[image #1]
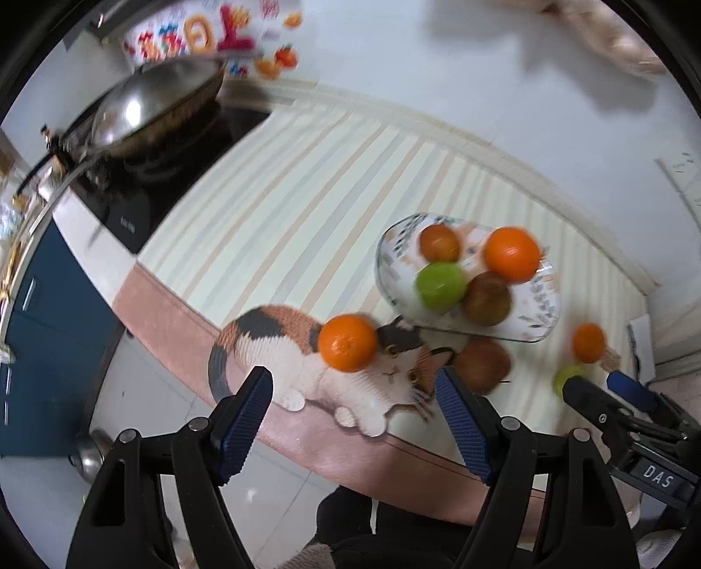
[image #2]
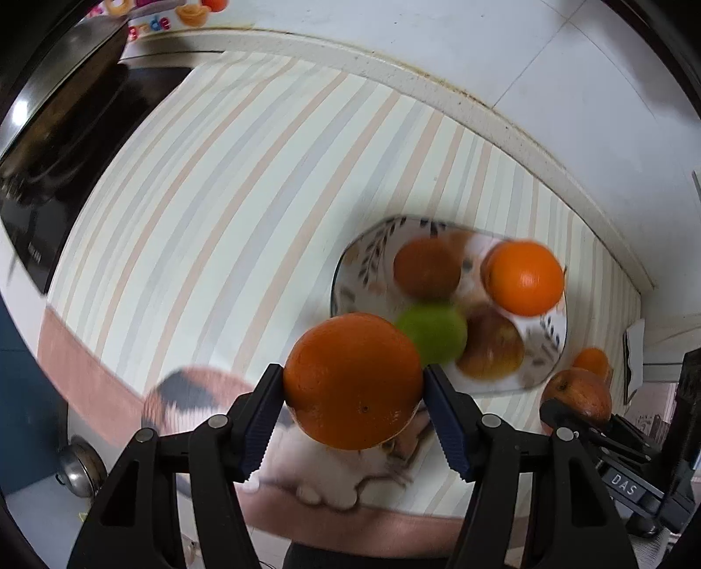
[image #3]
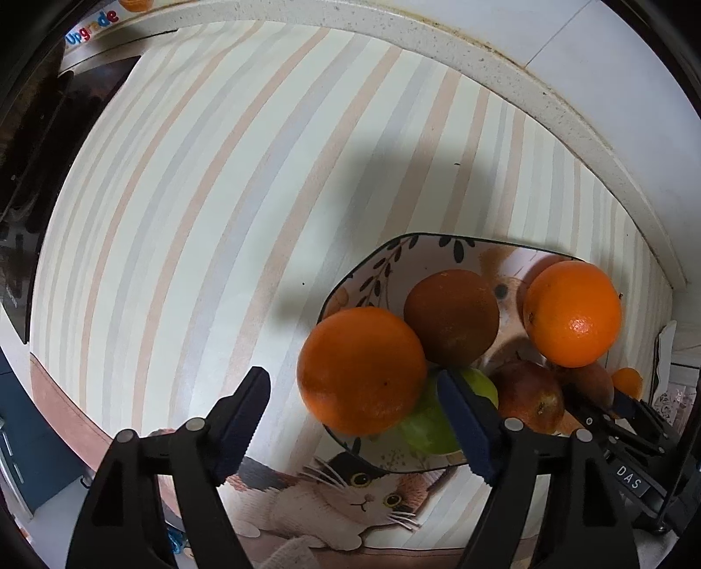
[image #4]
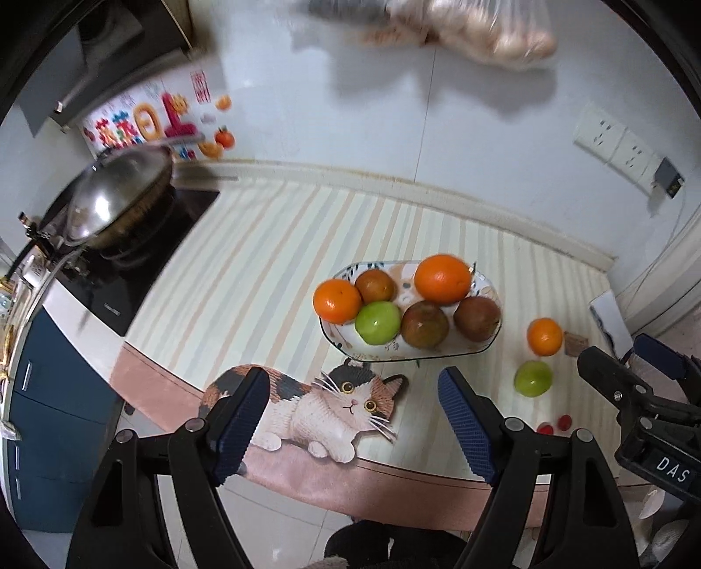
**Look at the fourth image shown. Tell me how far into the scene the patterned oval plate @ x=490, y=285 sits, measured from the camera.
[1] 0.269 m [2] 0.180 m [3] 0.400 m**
3

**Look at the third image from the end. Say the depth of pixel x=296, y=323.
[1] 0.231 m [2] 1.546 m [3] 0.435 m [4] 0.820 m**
1

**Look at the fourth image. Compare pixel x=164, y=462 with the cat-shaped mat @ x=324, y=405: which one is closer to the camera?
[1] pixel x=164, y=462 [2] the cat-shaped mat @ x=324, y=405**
1

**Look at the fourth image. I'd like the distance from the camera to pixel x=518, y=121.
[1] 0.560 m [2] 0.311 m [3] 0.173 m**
2

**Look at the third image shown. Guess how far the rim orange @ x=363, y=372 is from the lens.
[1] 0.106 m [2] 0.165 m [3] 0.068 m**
1

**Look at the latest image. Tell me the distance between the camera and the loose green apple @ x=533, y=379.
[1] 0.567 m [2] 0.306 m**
2

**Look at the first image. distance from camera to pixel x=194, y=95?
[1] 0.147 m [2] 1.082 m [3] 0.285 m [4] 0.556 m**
3

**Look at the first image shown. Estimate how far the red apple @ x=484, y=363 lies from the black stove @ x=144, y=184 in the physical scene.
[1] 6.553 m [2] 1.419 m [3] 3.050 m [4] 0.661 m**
4

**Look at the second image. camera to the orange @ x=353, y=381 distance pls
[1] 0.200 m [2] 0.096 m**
2

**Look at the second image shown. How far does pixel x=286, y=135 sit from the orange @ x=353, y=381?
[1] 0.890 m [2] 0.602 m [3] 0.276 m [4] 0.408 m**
3

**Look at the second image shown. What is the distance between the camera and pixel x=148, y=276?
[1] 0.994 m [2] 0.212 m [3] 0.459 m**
2

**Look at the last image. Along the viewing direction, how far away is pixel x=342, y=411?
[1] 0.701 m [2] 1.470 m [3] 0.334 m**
3

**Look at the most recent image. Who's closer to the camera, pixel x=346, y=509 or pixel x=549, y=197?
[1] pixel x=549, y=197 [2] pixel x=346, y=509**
2

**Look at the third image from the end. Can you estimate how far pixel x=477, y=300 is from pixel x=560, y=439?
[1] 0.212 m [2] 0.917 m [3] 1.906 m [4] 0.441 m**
1

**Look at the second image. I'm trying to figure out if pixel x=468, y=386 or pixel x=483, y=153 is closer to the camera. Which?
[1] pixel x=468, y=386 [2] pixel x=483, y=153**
1

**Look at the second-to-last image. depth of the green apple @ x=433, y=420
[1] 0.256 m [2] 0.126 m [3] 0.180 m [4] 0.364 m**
2

